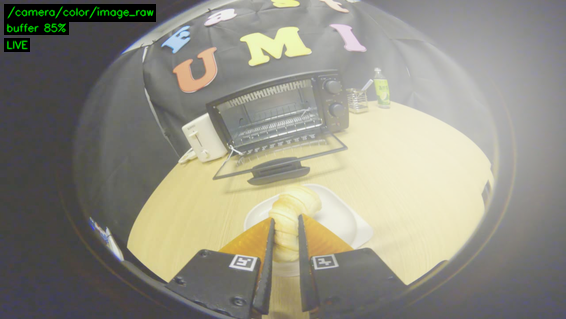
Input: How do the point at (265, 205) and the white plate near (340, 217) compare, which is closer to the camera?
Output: white plate near (340, 217)
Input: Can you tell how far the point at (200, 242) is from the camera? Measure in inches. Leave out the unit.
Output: 6.1
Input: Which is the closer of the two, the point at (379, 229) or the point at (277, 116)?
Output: point at (379, 229)
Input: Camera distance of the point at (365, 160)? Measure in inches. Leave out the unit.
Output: 9.2
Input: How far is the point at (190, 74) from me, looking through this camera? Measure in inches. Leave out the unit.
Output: 20.7
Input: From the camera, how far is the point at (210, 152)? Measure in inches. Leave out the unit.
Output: 16.4
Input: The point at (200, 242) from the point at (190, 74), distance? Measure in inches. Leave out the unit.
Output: 36.8
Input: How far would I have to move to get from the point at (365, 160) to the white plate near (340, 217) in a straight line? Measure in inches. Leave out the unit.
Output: 5.5
